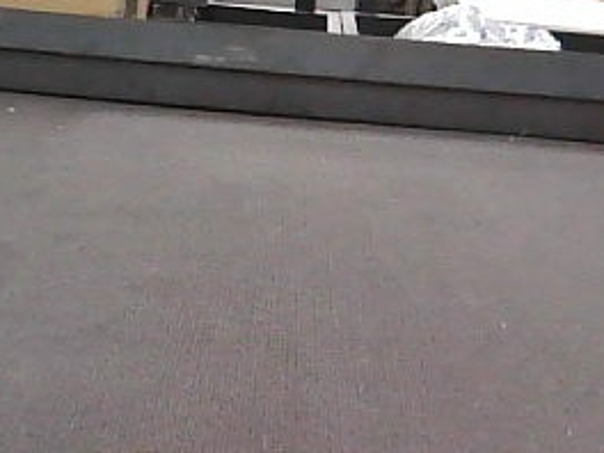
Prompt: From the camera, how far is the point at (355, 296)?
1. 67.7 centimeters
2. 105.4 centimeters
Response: 1

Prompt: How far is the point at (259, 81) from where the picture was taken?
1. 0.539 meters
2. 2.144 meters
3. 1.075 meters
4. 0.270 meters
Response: 3

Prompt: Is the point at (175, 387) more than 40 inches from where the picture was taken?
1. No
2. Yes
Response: 1

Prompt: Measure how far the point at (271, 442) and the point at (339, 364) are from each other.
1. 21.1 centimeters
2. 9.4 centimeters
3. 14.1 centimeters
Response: 2

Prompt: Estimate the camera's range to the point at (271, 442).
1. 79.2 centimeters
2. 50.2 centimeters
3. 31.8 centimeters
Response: 2

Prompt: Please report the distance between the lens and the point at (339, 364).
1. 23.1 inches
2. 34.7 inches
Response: 1

